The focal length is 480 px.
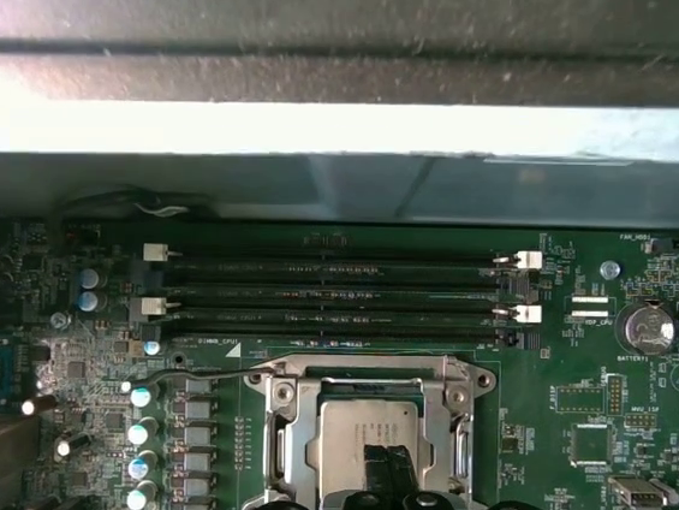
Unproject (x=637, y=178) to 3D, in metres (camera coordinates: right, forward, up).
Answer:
(0.069, 0.107, 0.018)

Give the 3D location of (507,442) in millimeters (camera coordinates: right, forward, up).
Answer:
(69, 191, -77)

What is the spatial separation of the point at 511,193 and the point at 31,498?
0.221 metres

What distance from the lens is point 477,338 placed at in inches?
7.51

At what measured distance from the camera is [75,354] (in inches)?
7.84

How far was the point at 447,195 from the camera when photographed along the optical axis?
139 mm

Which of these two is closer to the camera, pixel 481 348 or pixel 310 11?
pixel 310 11

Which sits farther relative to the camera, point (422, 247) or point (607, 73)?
point (422, 247)

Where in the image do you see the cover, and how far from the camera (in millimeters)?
(286, 437), 187 millimeters

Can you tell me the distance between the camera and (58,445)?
186mm

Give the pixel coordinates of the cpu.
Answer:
[352,437]

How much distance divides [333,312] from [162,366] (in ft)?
0.244

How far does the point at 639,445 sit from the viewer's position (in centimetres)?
18.9

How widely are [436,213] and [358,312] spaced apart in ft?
0.169

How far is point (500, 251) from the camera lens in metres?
0.194

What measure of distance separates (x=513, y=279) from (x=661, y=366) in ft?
0.249

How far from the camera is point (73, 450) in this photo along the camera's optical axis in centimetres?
19.0

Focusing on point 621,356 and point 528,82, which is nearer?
point 528,82

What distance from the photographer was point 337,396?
18.8 cm
